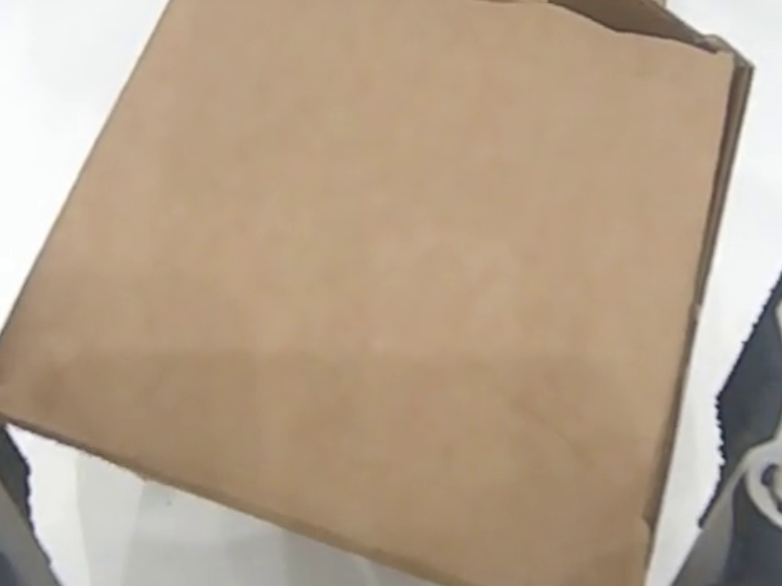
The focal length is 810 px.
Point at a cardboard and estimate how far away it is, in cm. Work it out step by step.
Position in the image: (372, 270)
Opposite edges: (125, 88), (700, 294)
Size in pixels = sqrt((700 - 125)^2 + (294 - 88)^2) = 611 px
True size ≈ 8.0 cm
Distance from the camera = focal length * true size / size in pixels = 810 * 8.0 / 611 = 10.6 cm
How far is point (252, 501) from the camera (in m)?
0.089
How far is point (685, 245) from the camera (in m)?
0.104
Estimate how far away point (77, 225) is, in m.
0.101
